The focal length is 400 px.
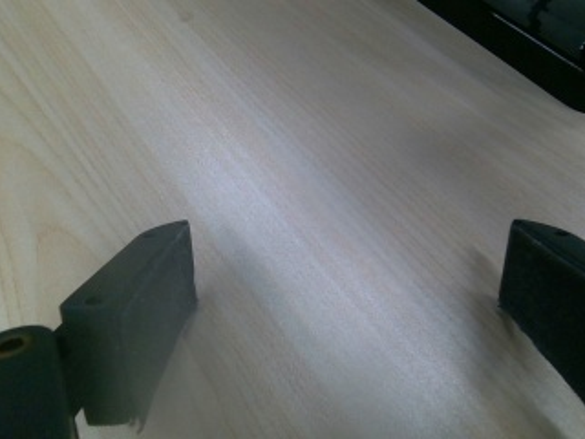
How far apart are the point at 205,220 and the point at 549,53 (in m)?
0.123

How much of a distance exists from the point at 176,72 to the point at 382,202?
90 millimetres

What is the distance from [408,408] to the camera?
8.9 cm

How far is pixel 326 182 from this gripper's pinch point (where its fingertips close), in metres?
0.020

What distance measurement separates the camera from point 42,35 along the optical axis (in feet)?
0.530

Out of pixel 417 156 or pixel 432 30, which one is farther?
pixel 432 30

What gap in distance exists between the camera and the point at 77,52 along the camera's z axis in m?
0.155

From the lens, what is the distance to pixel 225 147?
0.129 m

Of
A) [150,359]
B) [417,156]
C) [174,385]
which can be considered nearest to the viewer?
[150,359]

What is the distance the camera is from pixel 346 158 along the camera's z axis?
124 millimetres

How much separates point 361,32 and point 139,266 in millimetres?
126

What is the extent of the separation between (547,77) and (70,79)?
16.9 centimetres

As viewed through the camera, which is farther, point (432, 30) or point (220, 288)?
point (432, 30)

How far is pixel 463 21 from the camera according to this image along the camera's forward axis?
0.146 metres

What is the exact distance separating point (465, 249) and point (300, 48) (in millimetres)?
95

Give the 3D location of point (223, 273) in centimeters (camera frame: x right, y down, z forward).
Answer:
(-1.8, 1.5, 10.8)

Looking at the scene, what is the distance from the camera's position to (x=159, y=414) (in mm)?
92

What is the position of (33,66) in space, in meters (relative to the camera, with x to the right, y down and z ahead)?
(-0.097, -0.057, 0.153)

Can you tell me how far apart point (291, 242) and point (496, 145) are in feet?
0.237

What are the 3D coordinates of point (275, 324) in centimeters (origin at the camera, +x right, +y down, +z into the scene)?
(-0.4, 2.6, 10.0)

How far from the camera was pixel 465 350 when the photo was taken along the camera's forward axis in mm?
94

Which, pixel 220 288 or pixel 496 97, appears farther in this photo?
pixel 496 97

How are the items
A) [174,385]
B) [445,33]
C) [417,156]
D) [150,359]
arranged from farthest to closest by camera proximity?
[445,33] > [417,156] > [174,385] > [150,359]

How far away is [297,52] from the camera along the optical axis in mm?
149

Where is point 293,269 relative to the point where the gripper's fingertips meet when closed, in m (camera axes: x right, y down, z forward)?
(-0.014, 0.007, -0.004)

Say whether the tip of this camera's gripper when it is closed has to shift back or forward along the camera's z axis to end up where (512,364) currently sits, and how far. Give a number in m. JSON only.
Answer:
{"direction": "back", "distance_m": 0.020}

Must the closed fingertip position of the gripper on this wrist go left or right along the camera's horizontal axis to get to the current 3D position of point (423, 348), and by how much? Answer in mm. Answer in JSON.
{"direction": "right", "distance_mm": 17}
